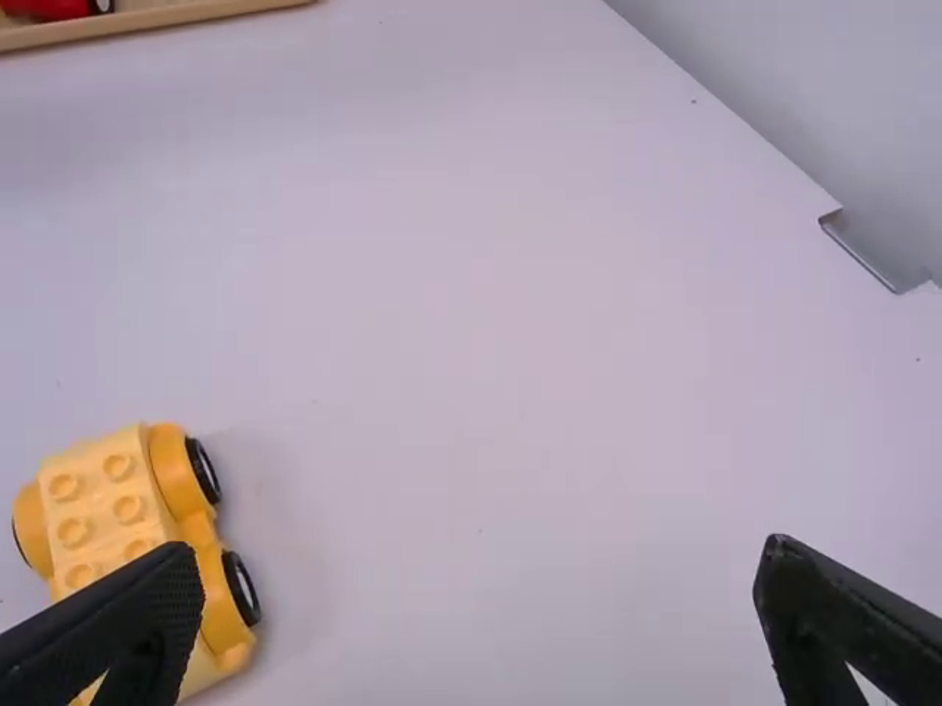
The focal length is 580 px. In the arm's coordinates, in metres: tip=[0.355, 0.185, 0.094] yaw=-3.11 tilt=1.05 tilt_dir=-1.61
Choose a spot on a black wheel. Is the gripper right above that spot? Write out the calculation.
Black wheel: at (237, 574)
Where the gripper would land: (439, 666)
Gap right in the image ~ -0.069 m
Gap up in the image ~ 0.025 m
Image right, in the arm's axes = (cos(yaw), sin(yaw)) = (cos(-3.11), sin(-3.11)) = (-1.000, -0.032)
Image up, in the arm's axes = (-sin(yaw), cos(yaw)) = (0.032, -1.000)
Move = gap right * image right + gap up * image up = -0.069 * (-1.000, -0.032) + 0.025 * (0.032, -1.000) = (0.070, -0.023) m
Target = tip + move = (0.355, 0.185) + (0.070, -0.023) = (0.425, 0.162) m
Length of the move = sqrt(0.070**2 + (-0.023)**2) = 0.074 m
Lined up (within 0.02 m)? 0.074 >= 0.02, so no
